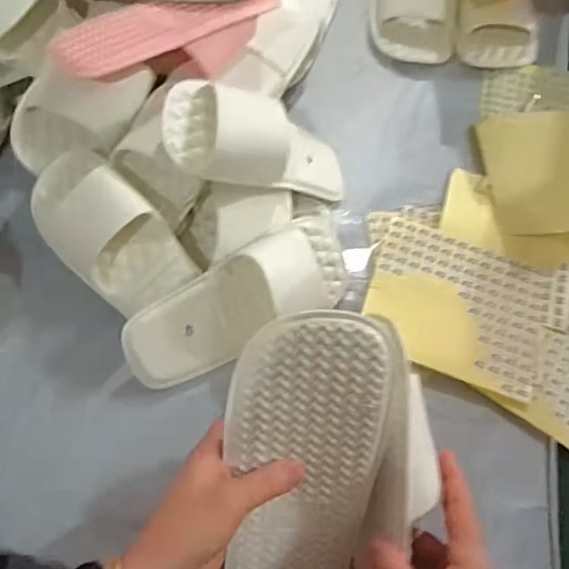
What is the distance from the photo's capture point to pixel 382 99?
0.701m

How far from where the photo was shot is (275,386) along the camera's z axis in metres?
0.352

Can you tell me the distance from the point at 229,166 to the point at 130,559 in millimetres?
325

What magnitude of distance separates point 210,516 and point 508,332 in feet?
1.171

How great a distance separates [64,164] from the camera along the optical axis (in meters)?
0.477

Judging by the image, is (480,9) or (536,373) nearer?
(536,373)

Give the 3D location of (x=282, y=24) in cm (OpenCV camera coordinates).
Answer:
(-0.5, -31.7, 65.8)

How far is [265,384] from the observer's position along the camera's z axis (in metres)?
0.352

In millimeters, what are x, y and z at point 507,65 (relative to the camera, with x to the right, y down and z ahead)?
(283, -280, 714)

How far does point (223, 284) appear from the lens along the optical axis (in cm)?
48.7

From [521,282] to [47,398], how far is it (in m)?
0.486

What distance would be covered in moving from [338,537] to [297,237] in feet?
0.849

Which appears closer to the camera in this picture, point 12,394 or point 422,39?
point 12,394

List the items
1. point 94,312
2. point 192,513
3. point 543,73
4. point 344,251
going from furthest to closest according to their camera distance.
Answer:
point 543,73
point 344,251
point 94,312
point 192,513

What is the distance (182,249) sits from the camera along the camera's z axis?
1.679ft

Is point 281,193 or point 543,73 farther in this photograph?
point 543,73

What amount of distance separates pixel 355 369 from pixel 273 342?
0.058 m

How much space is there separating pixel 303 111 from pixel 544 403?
426 millimetres

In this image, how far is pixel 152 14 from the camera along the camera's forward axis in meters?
0.511

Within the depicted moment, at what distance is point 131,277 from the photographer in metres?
0.491

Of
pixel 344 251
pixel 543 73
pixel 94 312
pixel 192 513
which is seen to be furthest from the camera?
pixel 543 73

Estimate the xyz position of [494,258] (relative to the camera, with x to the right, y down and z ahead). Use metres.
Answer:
(0.219, -0.026, 0.577)

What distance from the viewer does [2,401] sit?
17.84 inches
